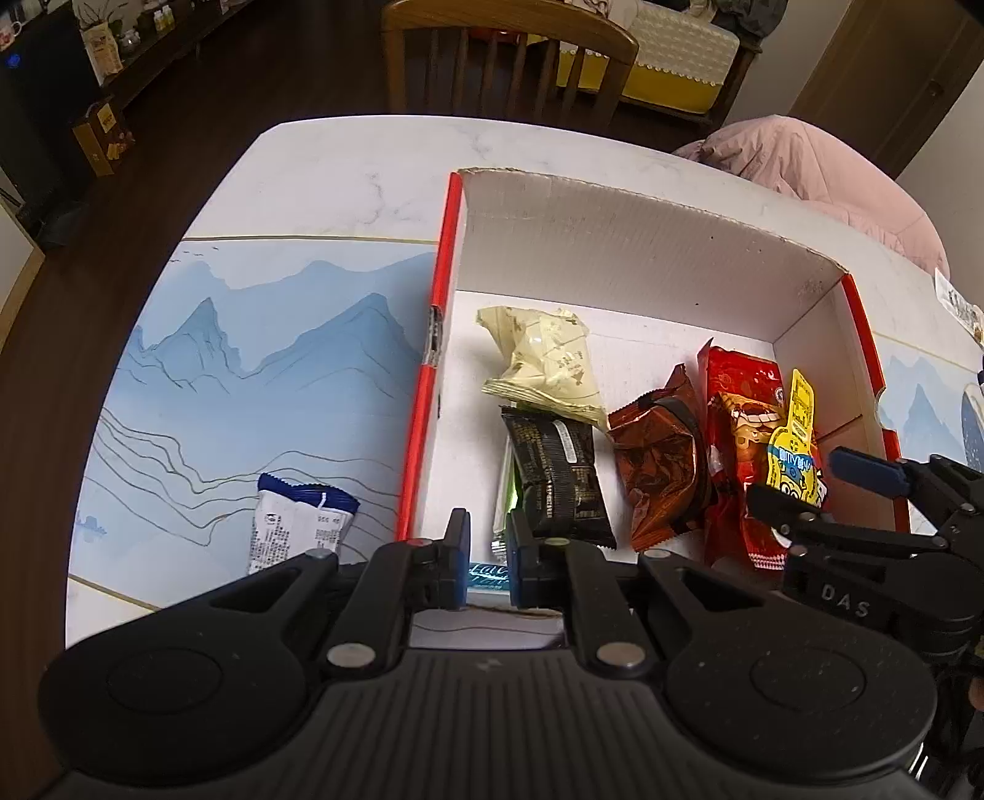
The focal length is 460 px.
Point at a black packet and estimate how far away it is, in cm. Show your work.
Pixel: (561, 501)
Opposite edges: (519, 486), (595, 470)
Apparent size = √((595 - 519)² + (486 - 470)²) = 78 px
Actual size ≈ 4.1 cm
Depth = focal length × actual size / apparent size = 460 × 4.1 / 78 = 24.2 cm
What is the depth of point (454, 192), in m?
0.22
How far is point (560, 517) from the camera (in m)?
0.22
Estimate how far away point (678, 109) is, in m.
1.50
